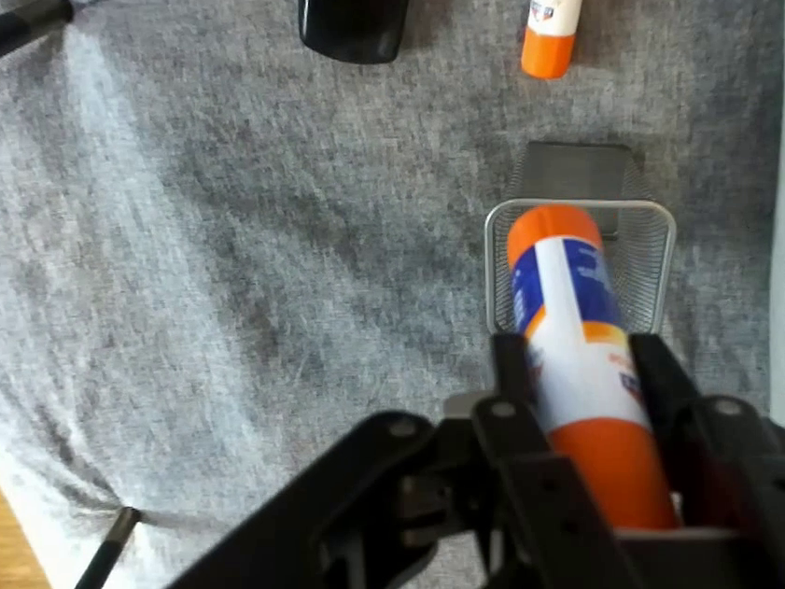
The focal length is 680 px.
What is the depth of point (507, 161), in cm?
45.0
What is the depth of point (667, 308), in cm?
47.6
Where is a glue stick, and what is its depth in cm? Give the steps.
Position in the image: (542, 49)
Opposite edges: (528, 15), (577, 24)
Span in pixels = sqrt((577 - 528)^2 + (24 - 15)^2) = 50 px
Physical span: about 2.7 cm
Distance from the camera = focal length * physical span / span in pixels = 680 * 2.7 / 50 = 36.7 cm
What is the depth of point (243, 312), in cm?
51.2
